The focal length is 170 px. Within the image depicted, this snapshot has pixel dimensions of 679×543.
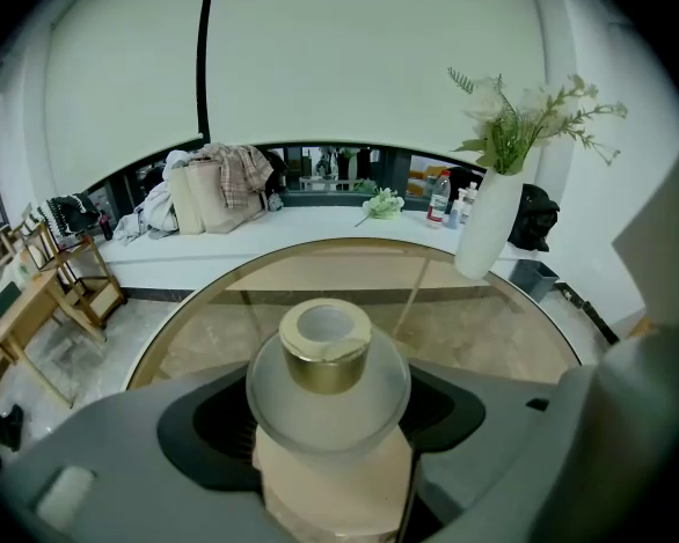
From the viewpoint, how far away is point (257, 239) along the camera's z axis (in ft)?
2.02

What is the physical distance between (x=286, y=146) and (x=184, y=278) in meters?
0.78

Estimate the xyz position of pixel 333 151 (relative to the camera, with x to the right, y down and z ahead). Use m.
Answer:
(-0.026, -0.608, 0.787)

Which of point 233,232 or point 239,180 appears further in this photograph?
point 233,232

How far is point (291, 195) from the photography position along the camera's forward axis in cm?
83.7

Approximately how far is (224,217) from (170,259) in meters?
0.41

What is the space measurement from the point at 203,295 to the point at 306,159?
2.898 feet

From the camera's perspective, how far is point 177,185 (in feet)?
1.42

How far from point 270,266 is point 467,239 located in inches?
13.56

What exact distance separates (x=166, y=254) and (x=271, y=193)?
1.869 ft

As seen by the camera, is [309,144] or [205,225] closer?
[205,225]

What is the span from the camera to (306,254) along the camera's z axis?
0.34 metres

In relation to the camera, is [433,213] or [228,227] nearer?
[228,227]

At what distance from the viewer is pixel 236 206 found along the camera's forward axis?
0.53 m

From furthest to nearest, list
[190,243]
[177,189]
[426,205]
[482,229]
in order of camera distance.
[426,205], [190,243], [177,189], [482,229]

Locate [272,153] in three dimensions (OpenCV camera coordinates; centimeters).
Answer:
(-30.7, -56.3, 70.7)

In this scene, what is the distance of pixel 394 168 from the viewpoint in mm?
725

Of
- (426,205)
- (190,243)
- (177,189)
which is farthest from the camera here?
(426,205)

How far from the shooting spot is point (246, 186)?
558 millimetres

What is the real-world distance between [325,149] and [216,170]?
1.750ft

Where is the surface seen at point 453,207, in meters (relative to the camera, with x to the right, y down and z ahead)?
(0.484, -0.271, 0.654)

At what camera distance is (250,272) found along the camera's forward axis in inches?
11.03

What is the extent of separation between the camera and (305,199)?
0.84 meters
